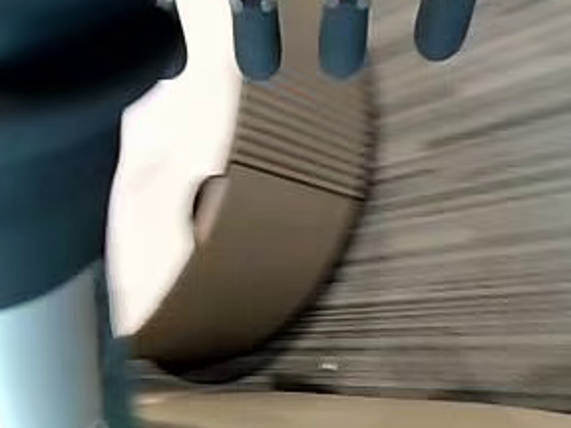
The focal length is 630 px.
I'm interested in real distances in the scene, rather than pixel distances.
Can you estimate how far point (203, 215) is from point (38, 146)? 597 millimeters.
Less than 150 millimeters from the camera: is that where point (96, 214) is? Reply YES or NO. YES.
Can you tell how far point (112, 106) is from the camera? 59 millimeters.
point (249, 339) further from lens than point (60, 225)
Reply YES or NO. YES.
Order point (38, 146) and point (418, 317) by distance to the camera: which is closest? Point (38, 146).
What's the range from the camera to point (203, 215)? 646 millimeters.
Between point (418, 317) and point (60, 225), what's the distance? 660 millimeters.
